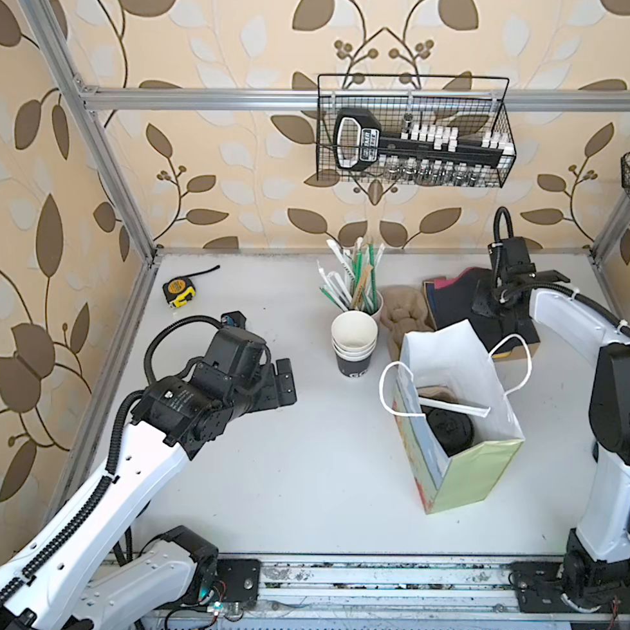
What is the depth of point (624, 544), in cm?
62.7
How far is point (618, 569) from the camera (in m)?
0.65
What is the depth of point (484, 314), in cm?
90.7
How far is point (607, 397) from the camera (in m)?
0.54
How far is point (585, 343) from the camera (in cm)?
59.7
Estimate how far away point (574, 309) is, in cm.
63.6
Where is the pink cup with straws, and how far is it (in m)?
(358, 289), 0.931 m
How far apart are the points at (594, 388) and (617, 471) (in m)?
0.10
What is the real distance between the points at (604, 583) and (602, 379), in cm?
33.1
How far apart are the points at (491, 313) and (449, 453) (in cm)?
36.1
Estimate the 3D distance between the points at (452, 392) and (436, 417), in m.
0.11
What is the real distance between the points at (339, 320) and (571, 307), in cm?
42.1
